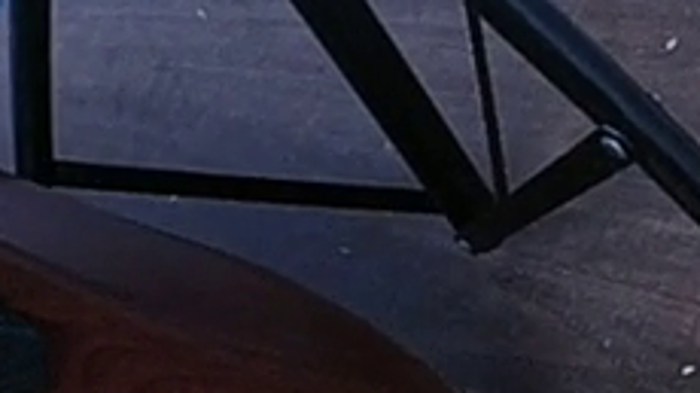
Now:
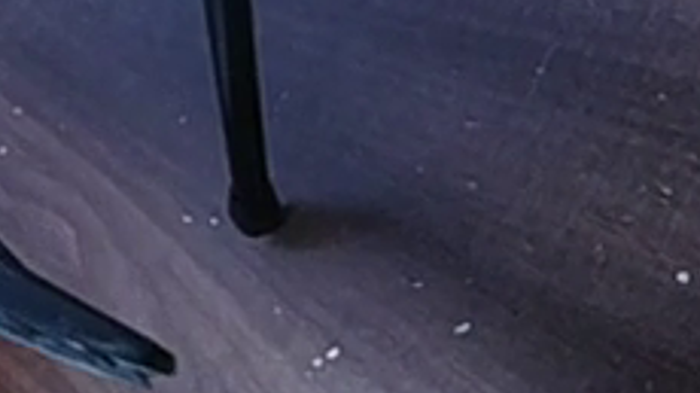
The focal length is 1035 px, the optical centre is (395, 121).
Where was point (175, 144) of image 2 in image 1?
out of view
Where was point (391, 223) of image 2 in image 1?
out of view
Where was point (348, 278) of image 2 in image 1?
out of view
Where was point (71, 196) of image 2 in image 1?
out of view
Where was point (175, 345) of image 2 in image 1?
out of view
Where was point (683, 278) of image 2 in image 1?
out of view
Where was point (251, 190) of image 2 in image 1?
out of view
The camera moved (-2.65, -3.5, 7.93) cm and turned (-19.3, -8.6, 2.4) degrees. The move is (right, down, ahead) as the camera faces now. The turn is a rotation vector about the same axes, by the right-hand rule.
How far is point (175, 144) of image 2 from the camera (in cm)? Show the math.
Same point in image 1: out of view, so can't triangulate
Estimated depth ≈ 43.4 cm
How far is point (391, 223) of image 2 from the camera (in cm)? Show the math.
Same point in image 1: out of view, so can't triangulate
Estimated depth ≈ 34.9 cm
